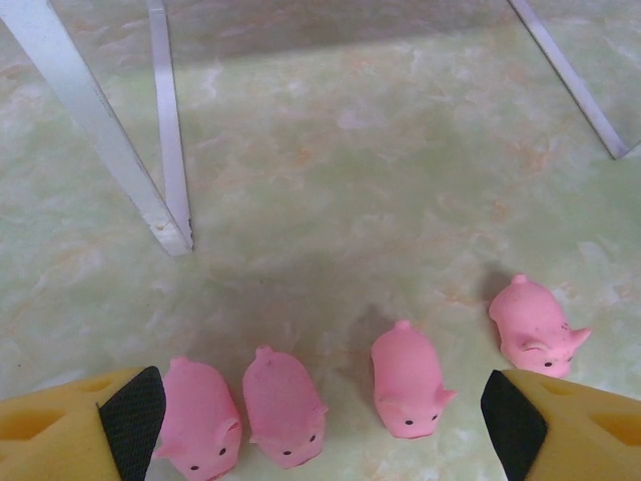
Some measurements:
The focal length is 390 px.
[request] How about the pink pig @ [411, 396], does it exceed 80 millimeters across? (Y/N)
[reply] N.
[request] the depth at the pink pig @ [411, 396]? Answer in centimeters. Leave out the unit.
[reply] 16.2
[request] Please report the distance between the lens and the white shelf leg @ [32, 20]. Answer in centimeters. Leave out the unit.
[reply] 9.0
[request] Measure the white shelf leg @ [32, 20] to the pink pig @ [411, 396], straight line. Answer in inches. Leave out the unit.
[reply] 6.7
